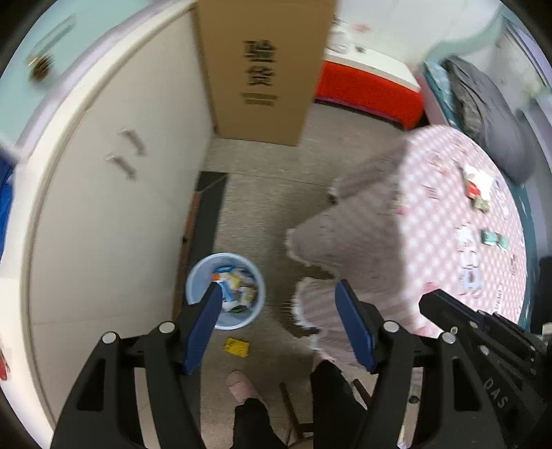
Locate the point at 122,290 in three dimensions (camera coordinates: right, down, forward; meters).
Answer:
(-0.408, 0.157, 0.435)

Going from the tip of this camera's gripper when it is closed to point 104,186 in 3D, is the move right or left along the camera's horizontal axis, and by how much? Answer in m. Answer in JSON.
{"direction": "left", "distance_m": 0.365}

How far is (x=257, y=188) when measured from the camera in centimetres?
100.6

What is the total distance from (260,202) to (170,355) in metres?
0.946

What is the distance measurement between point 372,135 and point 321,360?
130.1cm

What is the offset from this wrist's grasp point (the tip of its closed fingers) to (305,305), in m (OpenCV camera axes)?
(0.068, 0.146, 0.364)

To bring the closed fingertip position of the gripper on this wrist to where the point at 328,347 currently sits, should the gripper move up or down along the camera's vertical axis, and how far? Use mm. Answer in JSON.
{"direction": "down", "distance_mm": 239}

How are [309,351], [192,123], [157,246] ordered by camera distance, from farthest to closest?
1. [309,351]
2. [192,123]
3. [157,246]

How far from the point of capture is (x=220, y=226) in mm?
946

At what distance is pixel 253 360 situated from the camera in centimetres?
81.0

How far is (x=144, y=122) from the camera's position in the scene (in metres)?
0.416

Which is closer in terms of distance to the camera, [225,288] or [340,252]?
[340,252]

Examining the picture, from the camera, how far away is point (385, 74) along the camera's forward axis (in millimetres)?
837

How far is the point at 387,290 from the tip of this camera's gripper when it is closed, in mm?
209

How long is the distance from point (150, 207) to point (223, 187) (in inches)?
18.69

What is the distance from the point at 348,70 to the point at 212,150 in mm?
867

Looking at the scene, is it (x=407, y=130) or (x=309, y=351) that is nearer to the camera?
(x=309, y=351)

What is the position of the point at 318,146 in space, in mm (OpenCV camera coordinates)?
(225, -470, 1100)

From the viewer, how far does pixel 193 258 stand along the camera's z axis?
900 millimetres

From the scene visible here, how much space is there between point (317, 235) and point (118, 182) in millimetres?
499

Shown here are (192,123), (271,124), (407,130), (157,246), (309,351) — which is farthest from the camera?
(407,130)

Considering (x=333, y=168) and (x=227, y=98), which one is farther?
(x=333, y=168)

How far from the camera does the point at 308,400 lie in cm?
77.5

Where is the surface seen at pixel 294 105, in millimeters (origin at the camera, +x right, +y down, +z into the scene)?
(72, -542, 802)

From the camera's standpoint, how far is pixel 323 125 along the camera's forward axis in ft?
3.749

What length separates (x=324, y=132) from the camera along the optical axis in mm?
1130

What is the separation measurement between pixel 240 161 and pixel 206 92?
39.8 cm
